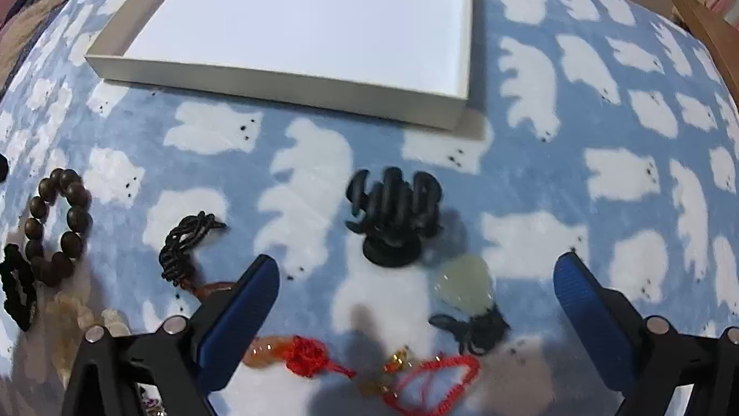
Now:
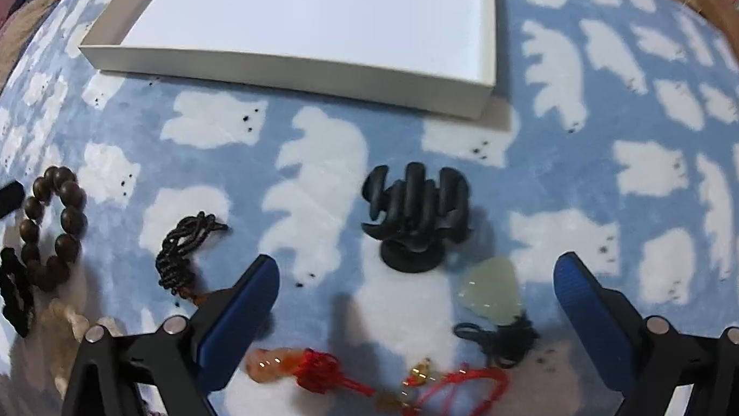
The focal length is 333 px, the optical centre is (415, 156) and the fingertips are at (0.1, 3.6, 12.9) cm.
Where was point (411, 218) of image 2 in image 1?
[388, 217]
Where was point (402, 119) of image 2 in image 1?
[385, 129]
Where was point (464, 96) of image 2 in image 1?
[441, 108]
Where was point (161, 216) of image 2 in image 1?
[164, 215]
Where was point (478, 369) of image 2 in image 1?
[453, 356]
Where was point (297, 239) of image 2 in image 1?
[290, 237]
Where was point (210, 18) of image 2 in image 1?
[210, 33]
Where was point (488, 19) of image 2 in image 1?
[465, 36]
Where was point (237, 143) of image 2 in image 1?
[235, 149]
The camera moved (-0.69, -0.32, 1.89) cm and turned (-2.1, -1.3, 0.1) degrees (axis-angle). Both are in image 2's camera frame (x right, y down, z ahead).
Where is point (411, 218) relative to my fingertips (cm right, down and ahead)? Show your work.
In image 1: (388, 217)
Lens distortion: small
Corrected for the turn = (388, 217) rotated by (2.1, 1.3, -0.1) degrees = (396, 204)
Shift in x = 396 - 411 = -15 px
Pixels from centre = 396 - 415 = -19 px
Depth = (focal length * move right - pixels from centre * move ahead) / shift = (333 * (-0.69) - (-19) * 1.89) / (-15) = (-229.77 - (-35.91)) / (-15) = -193.86 / (-15) = 12.9 cm
Right of the camera = (x - centre x) * depth / focal length = (411 - 415) * 12.9 / 333 = -0.2 cm
Down from the camera = (y - centre y) * depth / focal length = (218 - 156) * 12.9 / 333 = 2.4 cm
Offset = (right, down, depth) - fingertips = (-0.2, 2.4, 12.9) - (0.1, 3.6, 12.9) = (-0.3, -1.2, 0.0) cm
Between the fingers? maybe
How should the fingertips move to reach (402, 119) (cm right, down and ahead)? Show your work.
In image 1: (385, 129)
Lens distortion: small
Corrected for the turn = (385, 129) rotated by (2.1, 1.3, -0.1) degrees = (392, 117)
Shift in x = 392 - 402 = -10 px
Pixels from centre = 392 - 415 = -23 px
Depth = (focal length * move right - pixels from centre * move ahead) / shift = (333 * (-0.69) - (-23) * 1.89) / (-10) = (-229.77 - (-43.47)) / (-10) = -186.3 / (-10) = 18.6 cm
Right of the camera = (x - centre x) * depth / focal length = (402 - 415) * 18.6 / 333 = -0.7 cm
Down from the camera = (y - centre y) * depth / focal length = (119 - 156) * 18.6 / 333 = -2.1 cm
Offset = (right, down, depth) - fingertips = (-0.7, -2.1, 18.6) - (0.1, 3.6, 12.9) = (-0.8, -5.7, 5.7) cm
Between the fingers? no
